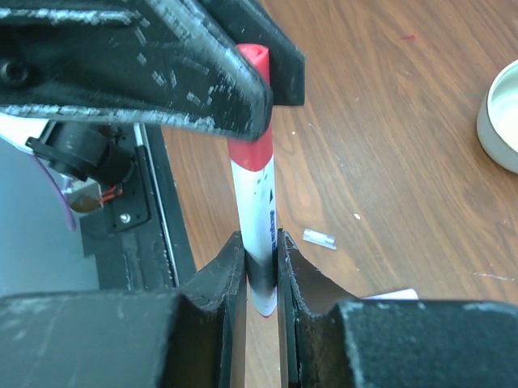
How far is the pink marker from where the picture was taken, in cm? From the lens, the pink marker is about 8.7 centimetres away.
